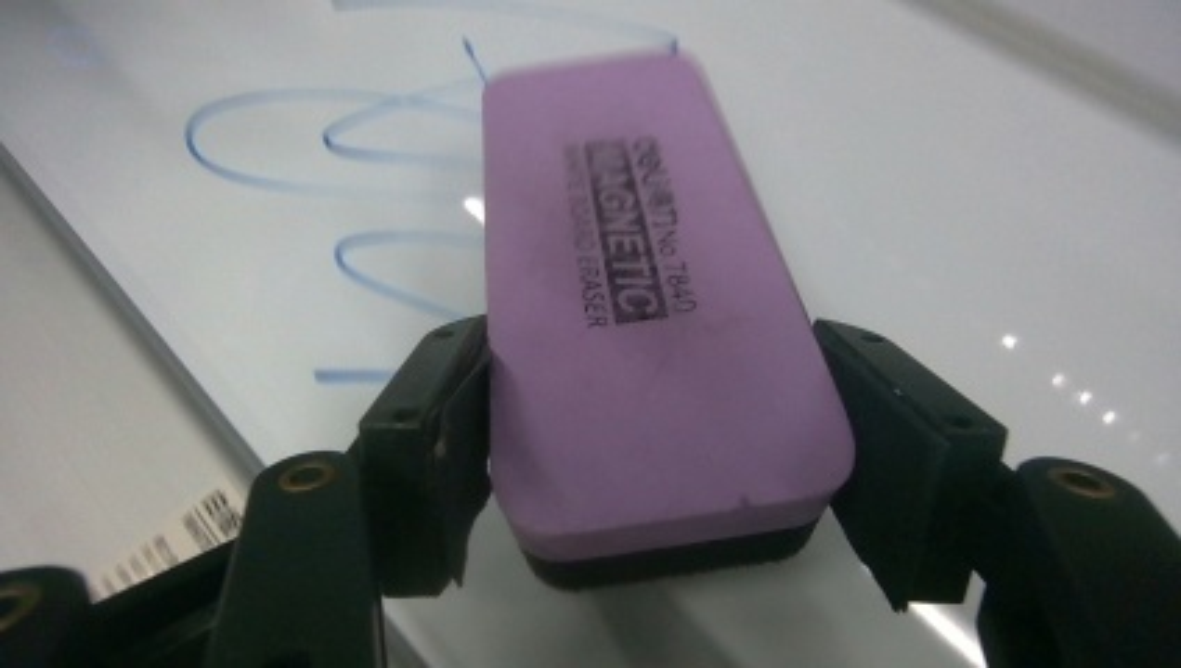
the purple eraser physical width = 0.044 meters.
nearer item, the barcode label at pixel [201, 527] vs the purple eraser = The purple eraser.
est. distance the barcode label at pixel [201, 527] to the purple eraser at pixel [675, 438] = 0.097 meters.
